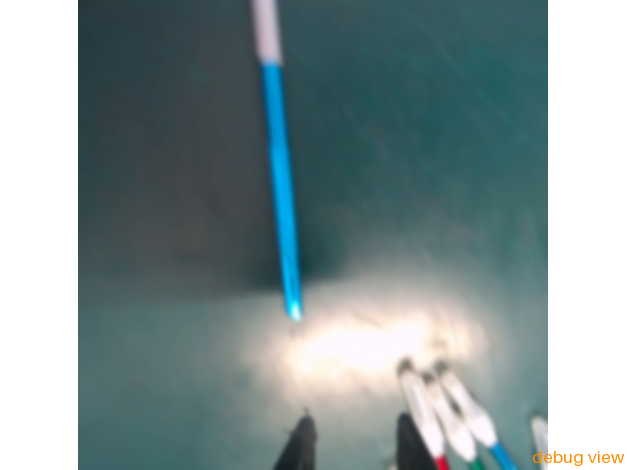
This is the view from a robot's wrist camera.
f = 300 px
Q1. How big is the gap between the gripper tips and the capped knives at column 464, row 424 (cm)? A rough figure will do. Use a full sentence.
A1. The gap between the jaw tips and the capped knives at column 464, row 424 is about 10 cm.

